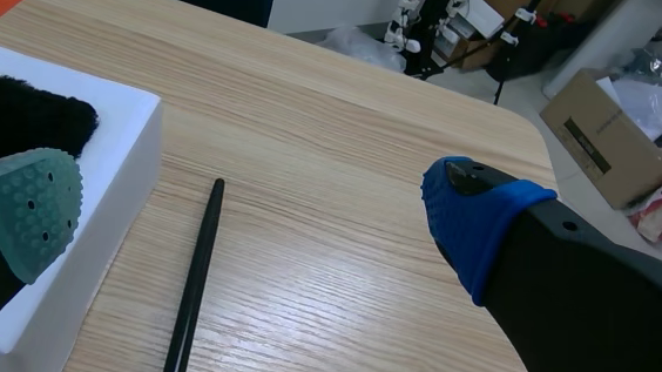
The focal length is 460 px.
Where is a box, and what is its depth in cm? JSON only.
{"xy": [608, 146], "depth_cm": 167.6}
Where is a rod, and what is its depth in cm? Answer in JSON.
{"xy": [175, 366], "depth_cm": 24.5}
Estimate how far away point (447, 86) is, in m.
1.86
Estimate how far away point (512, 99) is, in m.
1.97
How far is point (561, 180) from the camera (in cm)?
170.8
